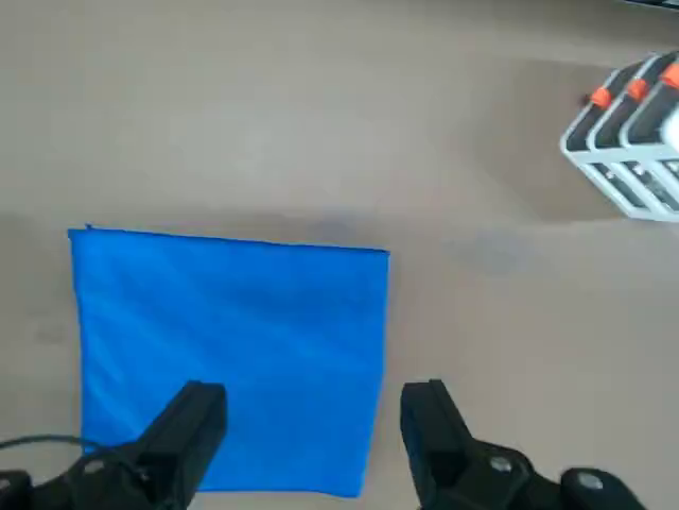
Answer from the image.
How far is the point at [116, 386] from where the picture was taken? Give it in mm.
506
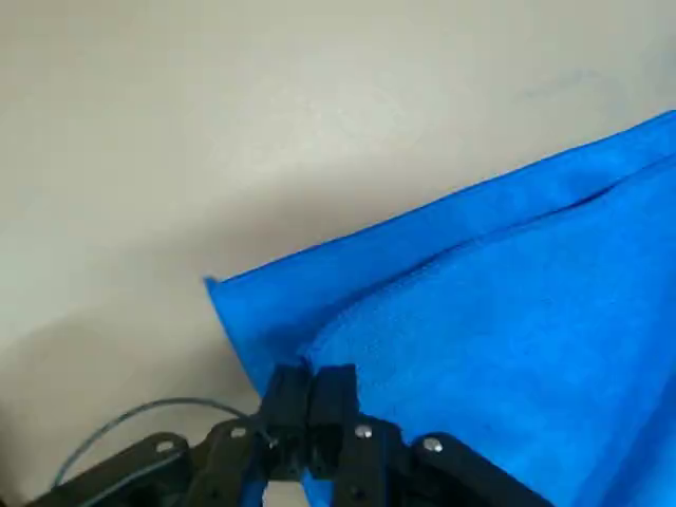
How far is the point at [252, 120] from where the picture was taken? Give it in mm.
205
